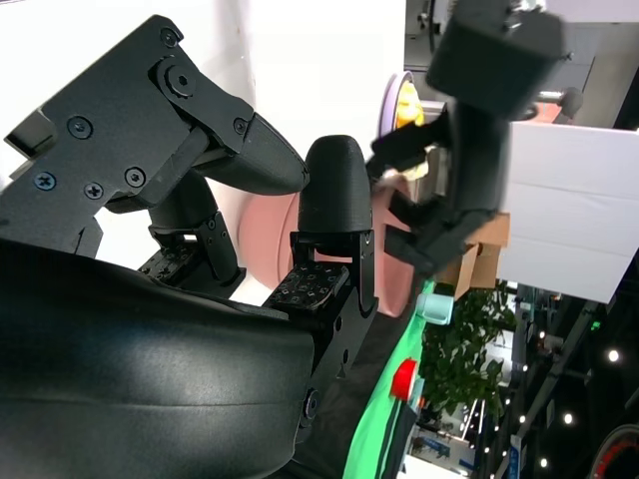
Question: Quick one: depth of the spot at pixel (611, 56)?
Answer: around 3.22 m

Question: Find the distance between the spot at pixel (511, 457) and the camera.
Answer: around 4.95 m

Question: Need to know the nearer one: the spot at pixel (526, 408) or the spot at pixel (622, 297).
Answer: the spot at pixel (622, 297)

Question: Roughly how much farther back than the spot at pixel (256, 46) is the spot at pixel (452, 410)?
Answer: around 3.04 m

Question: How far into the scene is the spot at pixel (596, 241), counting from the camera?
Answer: around 1.95 m

